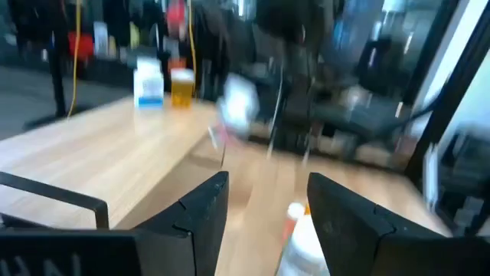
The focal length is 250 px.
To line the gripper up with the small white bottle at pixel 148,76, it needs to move 19.3 cm left.
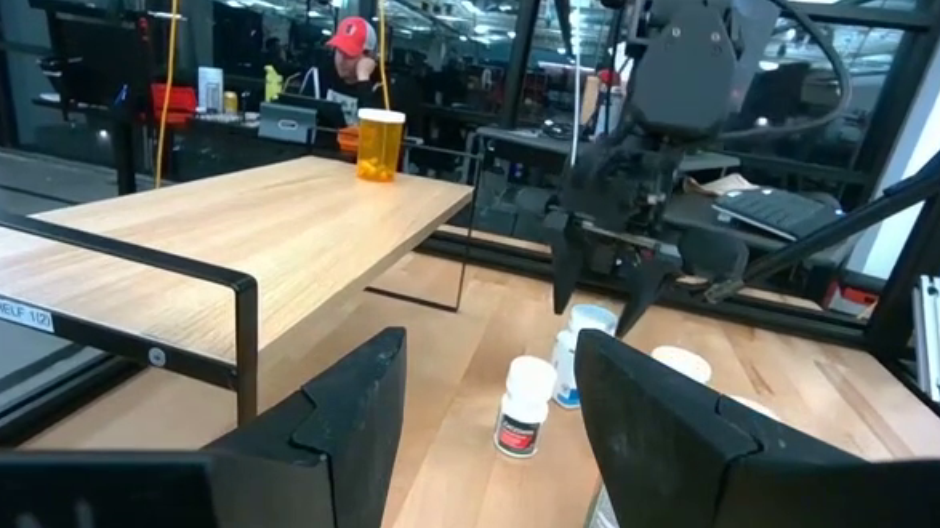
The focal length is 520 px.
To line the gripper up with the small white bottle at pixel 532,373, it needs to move 5.0 cm right.
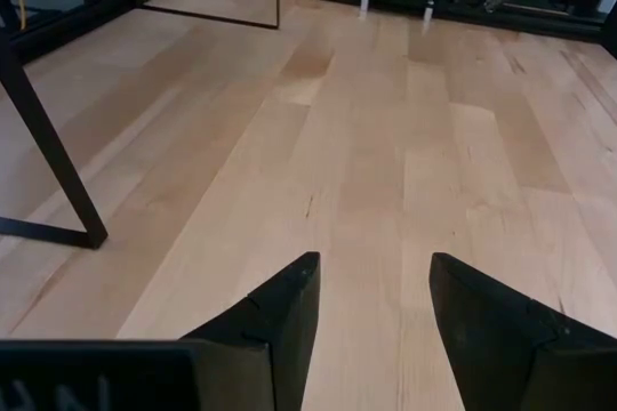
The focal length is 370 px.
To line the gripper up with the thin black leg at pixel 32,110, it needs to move 14.2 cm left.
